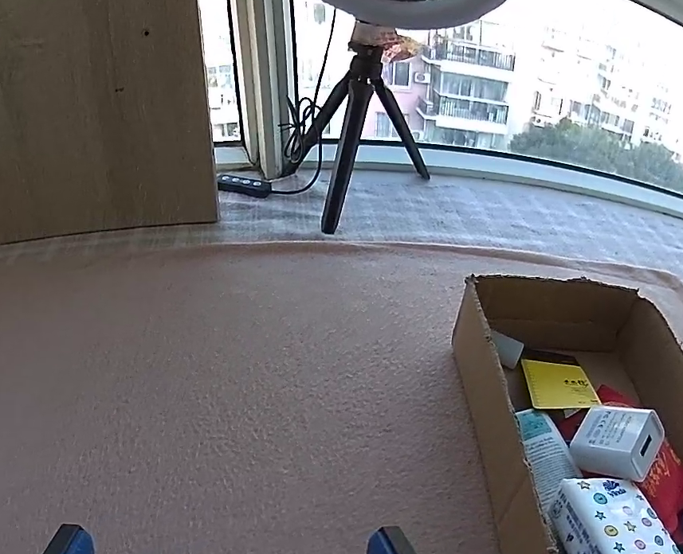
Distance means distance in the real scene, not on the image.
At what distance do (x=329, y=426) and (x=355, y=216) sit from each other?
0.278 metres

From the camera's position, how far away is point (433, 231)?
516 millimetres

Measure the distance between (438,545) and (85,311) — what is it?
333 mm

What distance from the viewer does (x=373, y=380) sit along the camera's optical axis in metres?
0.339

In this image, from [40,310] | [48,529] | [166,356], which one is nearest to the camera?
[48,529]

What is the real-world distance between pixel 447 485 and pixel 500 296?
0.465ft

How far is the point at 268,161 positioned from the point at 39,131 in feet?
0.859

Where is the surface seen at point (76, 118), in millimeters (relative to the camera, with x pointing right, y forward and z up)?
(-250, 432, 177)

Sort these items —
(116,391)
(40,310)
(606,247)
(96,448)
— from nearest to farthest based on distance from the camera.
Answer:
1. (96,448)
2. (116,391)
3. (40,310)
4. (606,247)

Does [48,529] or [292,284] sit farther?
[292,284]

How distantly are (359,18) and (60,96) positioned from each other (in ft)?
0.979

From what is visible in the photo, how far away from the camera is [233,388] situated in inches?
12.70

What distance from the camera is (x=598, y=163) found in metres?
0.680

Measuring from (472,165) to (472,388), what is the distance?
15.98 inches

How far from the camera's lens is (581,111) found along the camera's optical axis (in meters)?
0.636

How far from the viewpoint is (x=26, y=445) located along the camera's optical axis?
0.267 metres

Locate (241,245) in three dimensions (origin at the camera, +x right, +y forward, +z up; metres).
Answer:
(-0.092, 0.457, 0.031)

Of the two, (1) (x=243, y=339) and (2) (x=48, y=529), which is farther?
(1) (x=243, y=339)

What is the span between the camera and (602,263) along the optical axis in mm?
506

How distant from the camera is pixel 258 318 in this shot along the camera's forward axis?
1.251 feet

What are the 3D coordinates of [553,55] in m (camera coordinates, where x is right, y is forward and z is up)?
(0.303, 0.591, 0.320)

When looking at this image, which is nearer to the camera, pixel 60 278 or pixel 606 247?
pixel 60 278

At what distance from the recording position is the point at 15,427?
278mm
